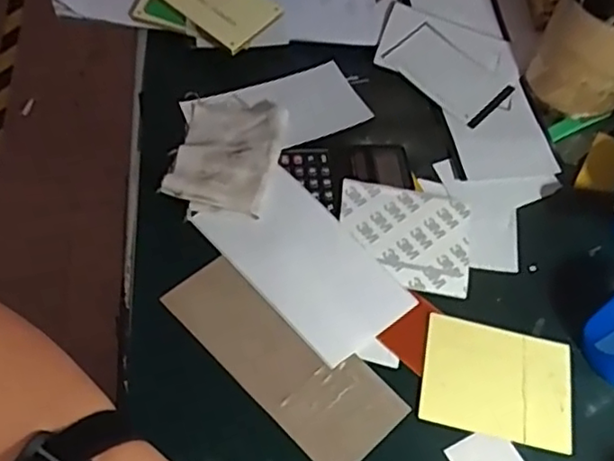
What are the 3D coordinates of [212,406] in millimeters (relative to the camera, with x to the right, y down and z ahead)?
(-62, 115, 399)

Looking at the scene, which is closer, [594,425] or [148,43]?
[594,425]

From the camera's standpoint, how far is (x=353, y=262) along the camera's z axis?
0.452 m

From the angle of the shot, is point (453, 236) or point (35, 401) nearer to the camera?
point (35, 401)

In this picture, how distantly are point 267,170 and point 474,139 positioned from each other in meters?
0.173

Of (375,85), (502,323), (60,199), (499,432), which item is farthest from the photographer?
(60,199)

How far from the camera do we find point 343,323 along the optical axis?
1.401 feet

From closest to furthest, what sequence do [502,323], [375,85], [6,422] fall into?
[6,422] < [502,323] < [375,85]

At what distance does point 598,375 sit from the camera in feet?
1.436

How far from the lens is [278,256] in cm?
45.3

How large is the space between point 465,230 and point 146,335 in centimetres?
24.3

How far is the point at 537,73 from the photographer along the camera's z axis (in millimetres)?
559

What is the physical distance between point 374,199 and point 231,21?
197 millimetres

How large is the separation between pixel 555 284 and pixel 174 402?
28.5cm

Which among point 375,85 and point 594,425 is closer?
point 594,425

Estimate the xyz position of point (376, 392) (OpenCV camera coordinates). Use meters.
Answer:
(0.046, 0.107, 0.411)

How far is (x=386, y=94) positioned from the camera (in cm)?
55.0

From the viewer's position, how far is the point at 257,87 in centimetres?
54.2

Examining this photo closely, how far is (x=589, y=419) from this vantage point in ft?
1.359

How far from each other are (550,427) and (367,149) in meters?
0.243

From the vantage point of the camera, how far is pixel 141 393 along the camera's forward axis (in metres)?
0.398

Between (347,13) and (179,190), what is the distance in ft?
0.777

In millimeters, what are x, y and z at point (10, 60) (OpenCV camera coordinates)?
(-821, -461, 1791)
